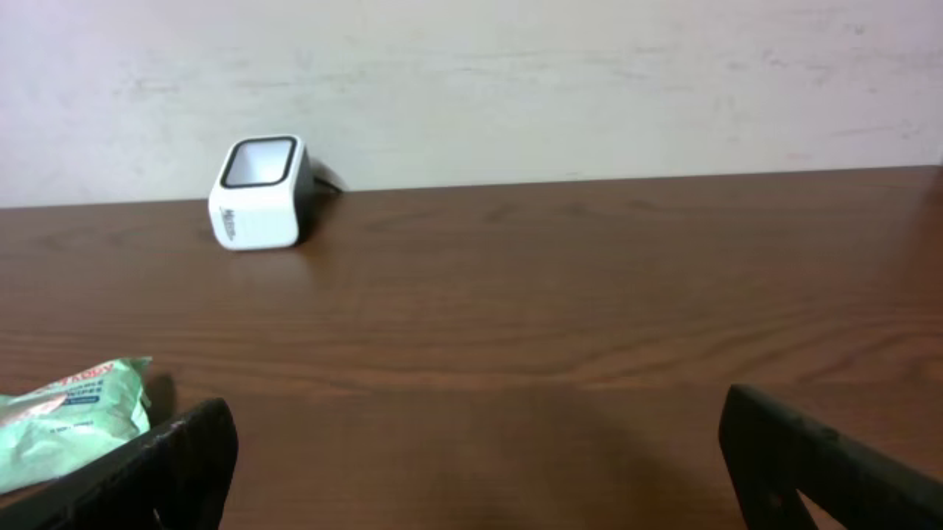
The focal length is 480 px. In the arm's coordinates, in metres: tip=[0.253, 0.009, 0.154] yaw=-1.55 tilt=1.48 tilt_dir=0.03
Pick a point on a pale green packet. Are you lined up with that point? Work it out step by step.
Pale green packet: at (67, 421)
Where the gripper would land if lowered straight down: below the image
Offset right in the image ≈ -0.241 m
Offset up in the image ≈ 0.124 m
Image right, in the arm's axes = (cos(yaw), sin(yaw)) = (cos(-1.55), sin(-1.55)) = (0.021, -1.000)
Image up, in the arm's axes = (-sin(yaw), cos(yaw)) = (1.000, 0.021)
Move = offset right × image right + offset up × image up = -0.241 × (0.021, -1.000) + 0.124 × (1.000, 0.021) = (0.119, 0.244) m
Target = tip + move = (0.253, 0.009) + (0.119, 0.244) = (0.372, 0.253) m
Distance to move = √(0.119² + 0.244²) = 0.271 m
Lined up (within 0.02 m)? 0.271 ≥ 0.02, so no
